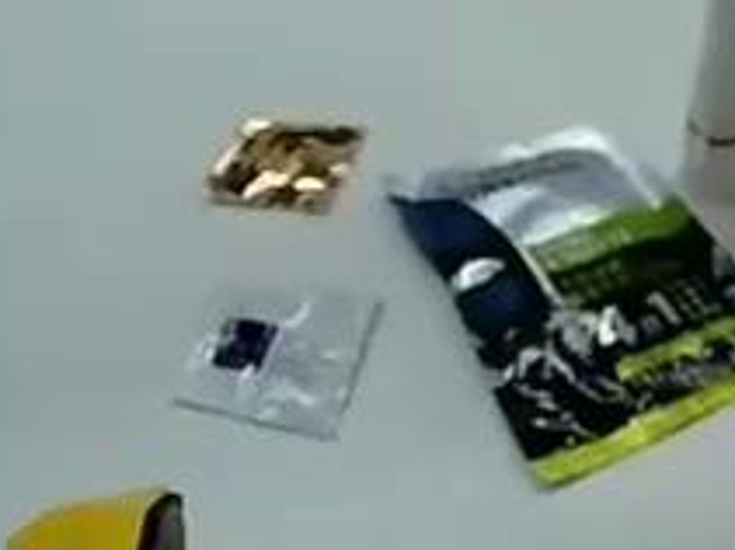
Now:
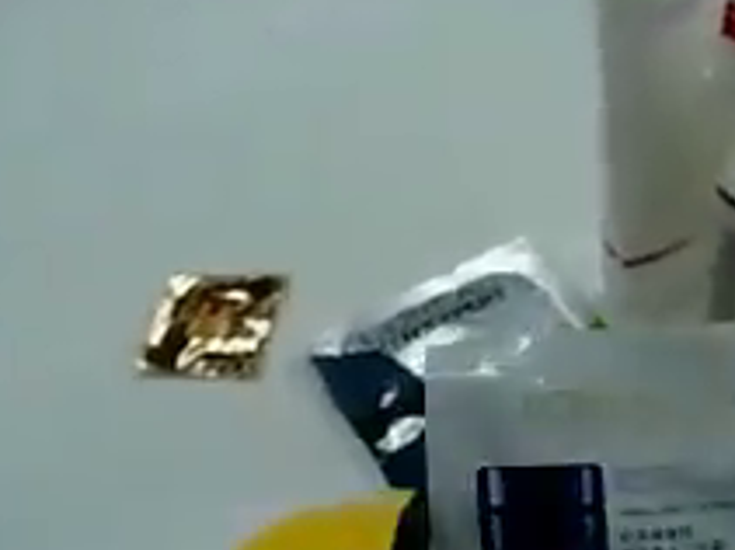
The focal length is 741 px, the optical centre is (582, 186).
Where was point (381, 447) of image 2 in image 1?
[454, 283]
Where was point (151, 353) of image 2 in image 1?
[218, 182]
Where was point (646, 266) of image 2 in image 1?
[725, 149]
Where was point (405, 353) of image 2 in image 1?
[484, 203]
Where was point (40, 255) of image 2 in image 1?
[103, 95]
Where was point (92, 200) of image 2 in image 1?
[163, 52]
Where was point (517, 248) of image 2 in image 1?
[594, 131]
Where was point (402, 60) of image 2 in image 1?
out of view
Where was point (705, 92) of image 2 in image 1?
out of view
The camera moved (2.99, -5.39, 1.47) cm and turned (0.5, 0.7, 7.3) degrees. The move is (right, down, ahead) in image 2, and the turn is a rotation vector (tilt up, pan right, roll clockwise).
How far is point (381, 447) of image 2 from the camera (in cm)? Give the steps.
Same point in image 1: (454, 283)
Lens distortion: too large to triangulate
Depth ≈ 26.4 cm
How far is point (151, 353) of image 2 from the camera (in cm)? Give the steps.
Same point in image 1: (218, 182)
Lens distortion: too large to triangulate
Depth ≈ 29.8 cm
